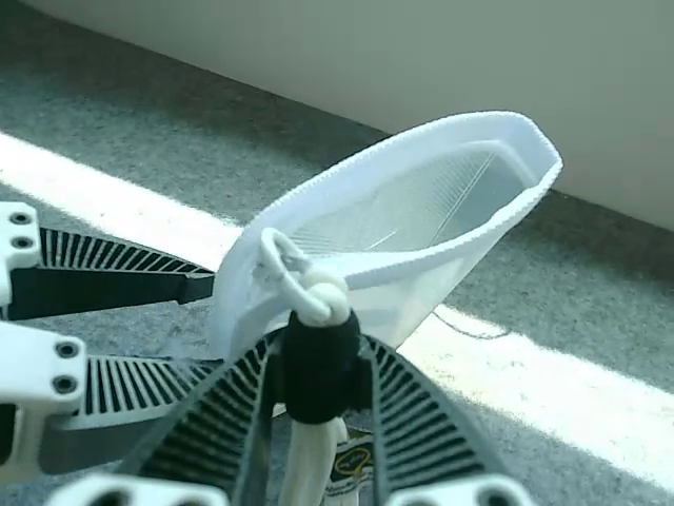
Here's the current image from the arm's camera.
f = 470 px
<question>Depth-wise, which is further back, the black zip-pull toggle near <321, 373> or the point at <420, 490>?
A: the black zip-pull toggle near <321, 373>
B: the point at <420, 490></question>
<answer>A: the black zip-pull toggle near <321, 373></answer>
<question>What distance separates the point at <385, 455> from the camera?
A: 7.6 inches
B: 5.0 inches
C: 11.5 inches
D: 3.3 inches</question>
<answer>D: 3.3 inches</answer>
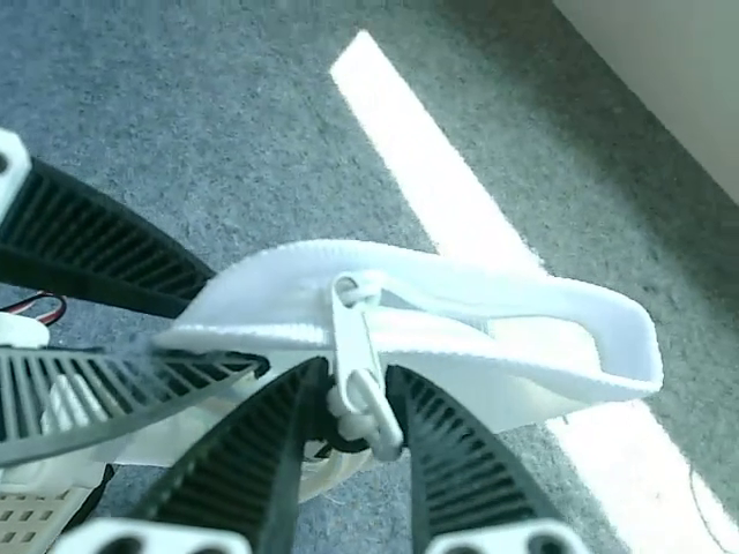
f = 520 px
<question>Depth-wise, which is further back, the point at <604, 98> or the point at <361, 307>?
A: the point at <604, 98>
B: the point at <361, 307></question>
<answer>A: the point at <604, 98></answer>
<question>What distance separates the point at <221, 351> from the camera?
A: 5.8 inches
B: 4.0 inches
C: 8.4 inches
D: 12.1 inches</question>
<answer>A: 5.8 inches</answer>
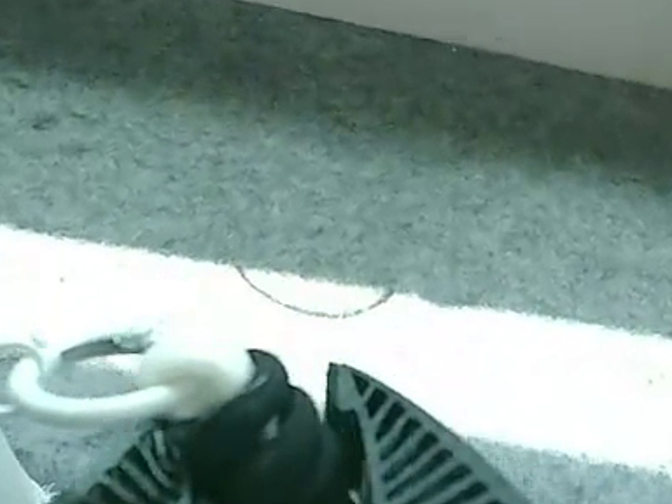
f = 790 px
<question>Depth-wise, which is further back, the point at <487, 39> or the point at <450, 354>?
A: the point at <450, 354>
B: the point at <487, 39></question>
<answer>B: the point at <487, 39></answer>
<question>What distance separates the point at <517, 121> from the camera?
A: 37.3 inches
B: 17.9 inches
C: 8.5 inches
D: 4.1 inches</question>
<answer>B: 17.9 inches</answer>
